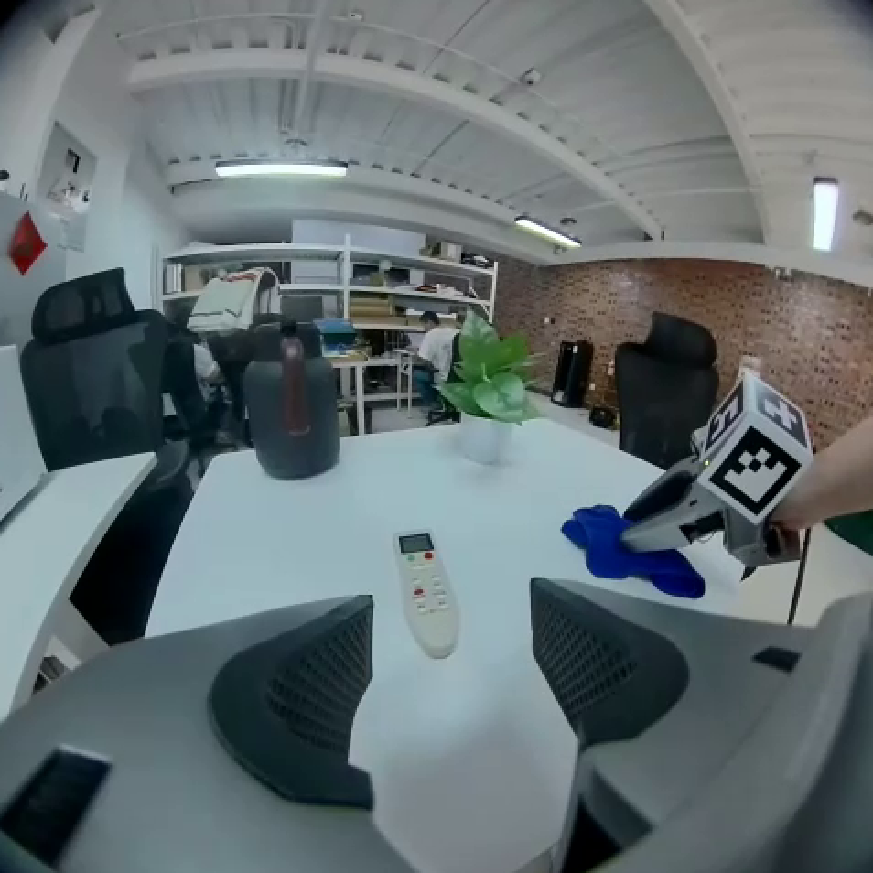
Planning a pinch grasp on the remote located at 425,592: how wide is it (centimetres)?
4.2 cm.
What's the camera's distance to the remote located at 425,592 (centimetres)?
22.0 cm.
